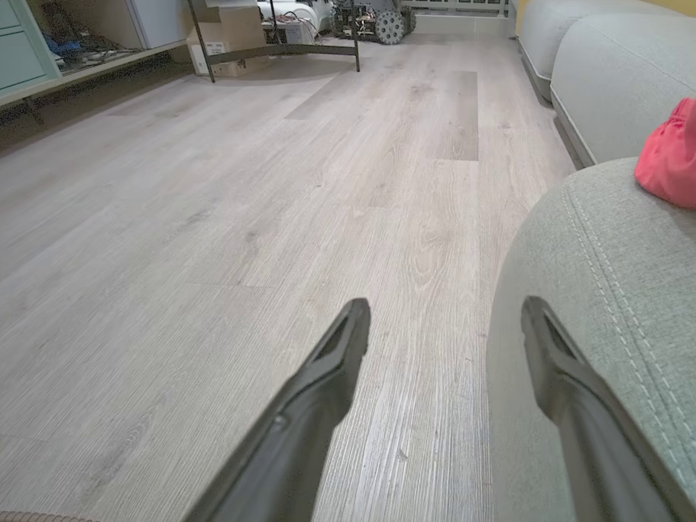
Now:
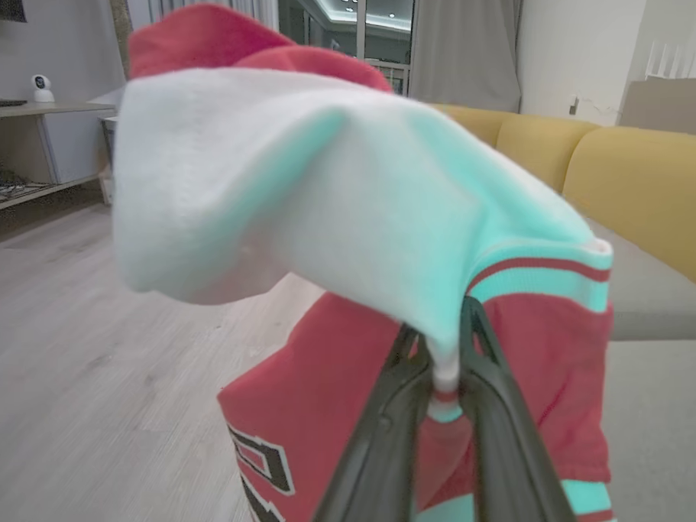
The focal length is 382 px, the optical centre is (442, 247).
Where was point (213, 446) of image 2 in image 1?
[322, 307]
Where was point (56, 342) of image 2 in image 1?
[157, 197]
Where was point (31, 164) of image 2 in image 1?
[119, 27]
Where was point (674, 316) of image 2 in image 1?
out of view
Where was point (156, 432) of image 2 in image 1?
[260, 289]
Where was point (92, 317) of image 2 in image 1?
[190, 175]
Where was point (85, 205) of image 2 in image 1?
[178, 76]
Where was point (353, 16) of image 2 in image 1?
out of view
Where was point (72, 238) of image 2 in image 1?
[168, 105]
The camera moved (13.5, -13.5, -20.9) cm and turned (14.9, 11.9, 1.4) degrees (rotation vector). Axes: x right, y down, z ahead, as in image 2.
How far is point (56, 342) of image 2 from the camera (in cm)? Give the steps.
Same point in image 1: (157, 197)
Lens distortion: too large to triangulate
Estimated depth ≈ 100.5 cm
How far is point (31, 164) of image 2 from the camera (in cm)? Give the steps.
Same point in image 1: (119, 27)
Lens distortion: too large to triangulate
Estimated depth ≈ 168.4 cm
